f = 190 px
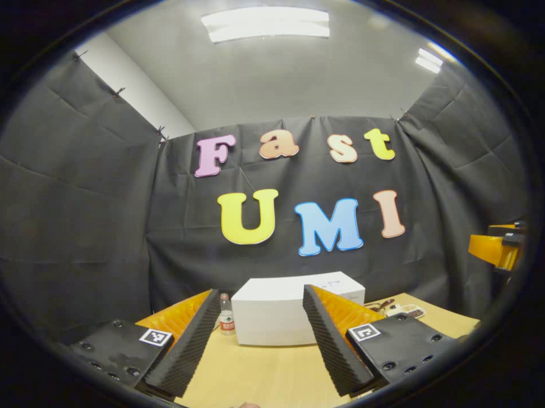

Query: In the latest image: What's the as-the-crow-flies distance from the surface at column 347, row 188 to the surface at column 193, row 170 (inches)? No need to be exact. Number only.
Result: 40
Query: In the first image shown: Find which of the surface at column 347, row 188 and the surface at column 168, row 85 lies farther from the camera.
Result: surface at column 168, row 85
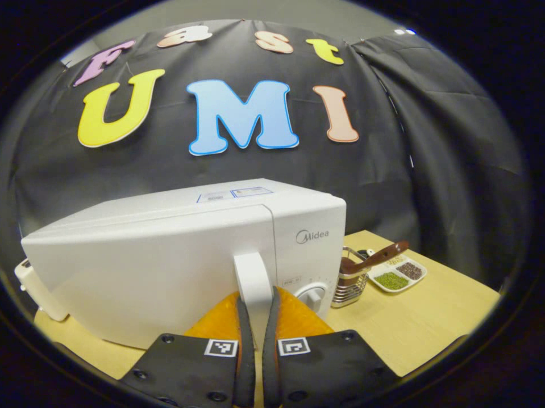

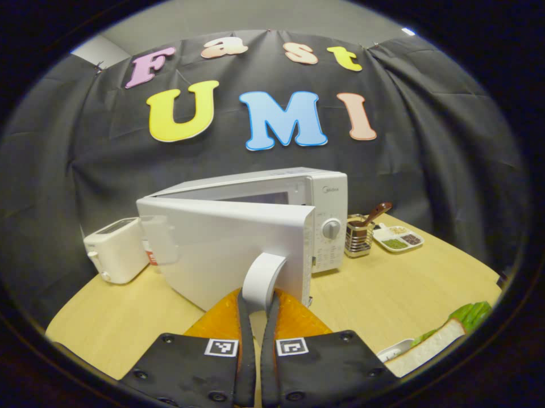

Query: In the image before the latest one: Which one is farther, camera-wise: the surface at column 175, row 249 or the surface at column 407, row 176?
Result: surface at column 407, row 176
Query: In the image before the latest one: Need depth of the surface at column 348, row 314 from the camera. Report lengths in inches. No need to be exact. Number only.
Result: 11
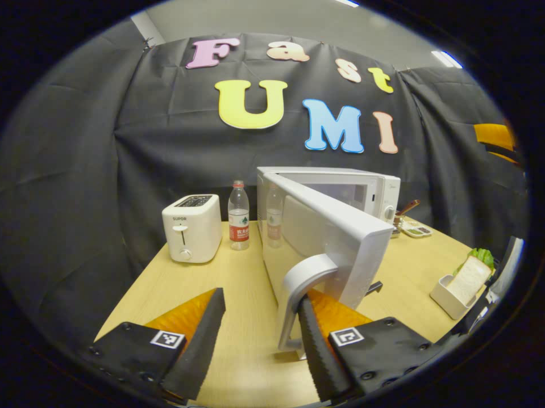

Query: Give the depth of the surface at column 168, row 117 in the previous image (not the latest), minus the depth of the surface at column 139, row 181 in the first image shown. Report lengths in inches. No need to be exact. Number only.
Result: -14
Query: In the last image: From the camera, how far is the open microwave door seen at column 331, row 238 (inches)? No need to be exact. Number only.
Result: 5
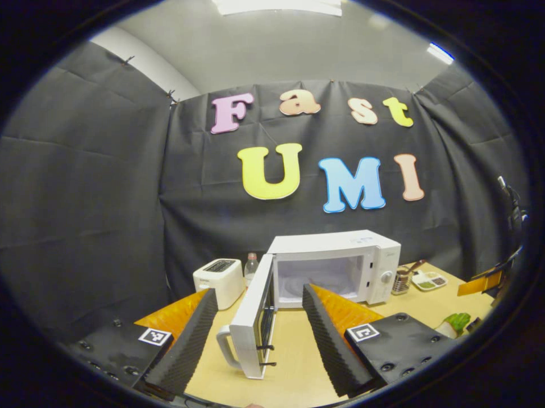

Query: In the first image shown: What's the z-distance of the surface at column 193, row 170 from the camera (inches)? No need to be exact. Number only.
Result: 46
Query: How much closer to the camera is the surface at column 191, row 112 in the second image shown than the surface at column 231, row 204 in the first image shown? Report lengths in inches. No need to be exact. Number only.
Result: 23
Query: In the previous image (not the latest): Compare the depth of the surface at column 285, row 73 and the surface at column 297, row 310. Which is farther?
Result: surface at column 285, row 73
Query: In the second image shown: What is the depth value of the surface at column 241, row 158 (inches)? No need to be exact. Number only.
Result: 21
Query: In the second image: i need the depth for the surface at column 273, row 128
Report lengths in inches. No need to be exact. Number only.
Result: 22
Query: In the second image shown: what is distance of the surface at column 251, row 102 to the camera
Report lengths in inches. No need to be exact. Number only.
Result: 21
